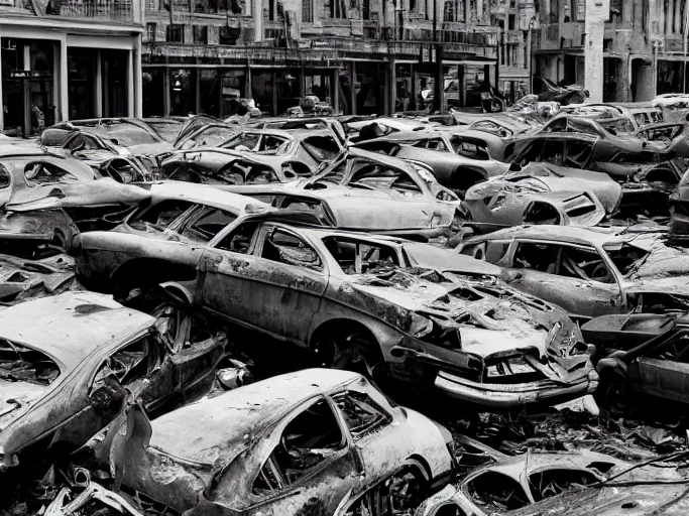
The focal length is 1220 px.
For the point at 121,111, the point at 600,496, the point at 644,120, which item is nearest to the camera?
the point at 600,496

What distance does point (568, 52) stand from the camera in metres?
64.6

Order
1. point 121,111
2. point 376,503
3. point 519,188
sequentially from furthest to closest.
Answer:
point 121,111, point 519,188, point 376,503

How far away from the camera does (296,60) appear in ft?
149

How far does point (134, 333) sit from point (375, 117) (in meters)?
22.6

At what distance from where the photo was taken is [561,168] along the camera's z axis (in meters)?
22.2

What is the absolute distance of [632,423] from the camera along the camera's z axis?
1077 centimetres

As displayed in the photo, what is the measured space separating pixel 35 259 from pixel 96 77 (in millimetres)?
24819

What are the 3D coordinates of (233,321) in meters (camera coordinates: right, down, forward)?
(-1.05, 0.60, 11.46)

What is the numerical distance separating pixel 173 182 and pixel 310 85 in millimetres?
33407

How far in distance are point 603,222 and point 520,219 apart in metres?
2.11

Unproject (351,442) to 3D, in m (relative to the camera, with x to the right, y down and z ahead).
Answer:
(0.05, 1.20, 7.91)

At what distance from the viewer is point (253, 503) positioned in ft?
23.4

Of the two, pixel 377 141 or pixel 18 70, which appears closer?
pixel 377 141

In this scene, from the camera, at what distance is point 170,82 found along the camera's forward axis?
41630 mm

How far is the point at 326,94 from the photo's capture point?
47.6 meters

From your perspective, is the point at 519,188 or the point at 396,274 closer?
the point at 396,274

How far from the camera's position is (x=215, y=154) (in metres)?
19.7

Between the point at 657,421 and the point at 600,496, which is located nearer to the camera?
the point at 600,496

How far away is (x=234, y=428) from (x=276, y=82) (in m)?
38.1

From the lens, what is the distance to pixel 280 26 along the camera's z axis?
47.4 metres

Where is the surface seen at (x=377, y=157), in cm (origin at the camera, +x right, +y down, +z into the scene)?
(50, -149, 1813)

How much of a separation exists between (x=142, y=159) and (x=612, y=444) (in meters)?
13.9
